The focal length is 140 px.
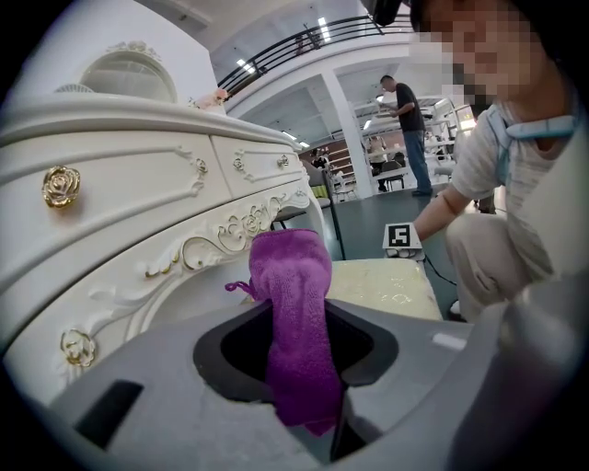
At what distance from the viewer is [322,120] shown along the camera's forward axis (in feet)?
12.432

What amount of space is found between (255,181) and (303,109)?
4.209 meters

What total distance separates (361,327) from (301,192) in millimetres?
421

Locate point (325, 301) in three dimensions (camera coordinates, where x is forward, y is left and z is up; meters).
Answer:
(0.096, -0.022, -0.051)

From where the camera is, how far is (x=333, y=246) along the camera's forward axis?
3.844 ft

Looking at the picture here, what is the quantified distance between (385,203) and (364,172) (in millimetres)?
730

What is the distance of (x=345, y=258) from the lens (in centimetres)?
96.2

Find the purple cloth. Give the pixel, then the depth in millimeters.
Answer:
(292, 304), 92 millimeters

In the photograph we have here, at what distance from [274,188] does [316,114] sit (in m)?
4.732

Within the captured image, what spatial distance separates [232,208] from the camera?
20.8 cm

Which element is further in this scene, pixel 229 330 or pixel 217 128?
pixel 217 128

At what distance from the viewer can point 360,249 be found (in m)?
1.031

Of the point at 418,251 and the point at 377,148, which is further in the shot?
the point at 377,148

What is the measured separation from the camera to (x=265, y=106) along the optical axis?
2.229m

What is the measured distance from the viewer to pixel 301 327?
0.270 ft

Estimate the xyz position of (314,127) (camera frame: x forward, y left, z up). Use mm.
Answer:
(4127, -636, 3644)

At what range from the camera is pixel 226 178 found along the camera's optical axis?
0.209 metres

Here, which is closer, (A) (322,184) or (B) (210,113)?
(B) (210,113)
